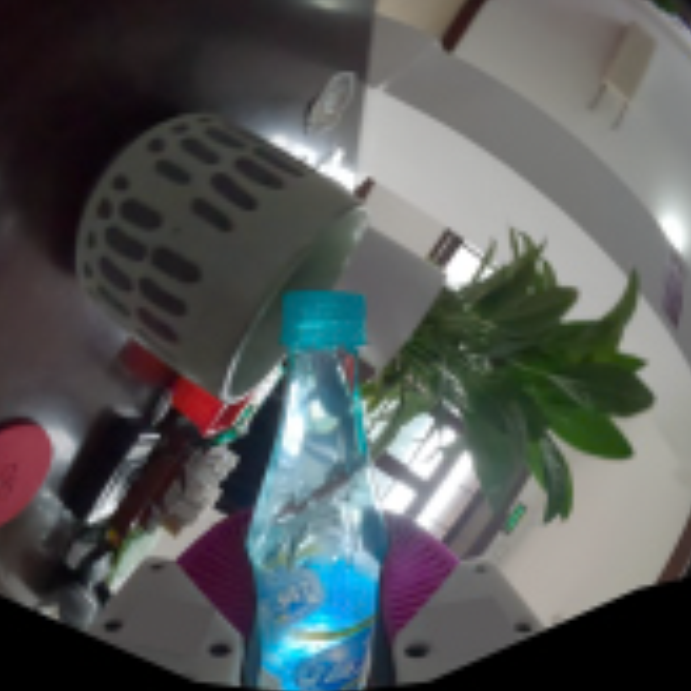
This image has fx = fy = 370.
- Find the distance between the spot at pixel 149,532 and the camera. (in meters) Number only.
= 0.375
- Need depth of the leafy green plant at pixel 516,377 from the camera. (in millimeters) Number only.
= 403
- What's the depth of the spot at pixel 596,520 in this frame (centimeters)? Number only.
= 234.6
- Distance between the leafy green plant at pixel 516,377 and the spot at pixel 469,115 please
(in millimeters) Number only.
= 922
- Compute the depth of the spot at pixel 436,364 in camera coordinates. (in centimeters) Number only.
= 47.0
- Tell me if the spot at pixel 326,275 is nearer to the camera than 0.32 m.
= Yes.
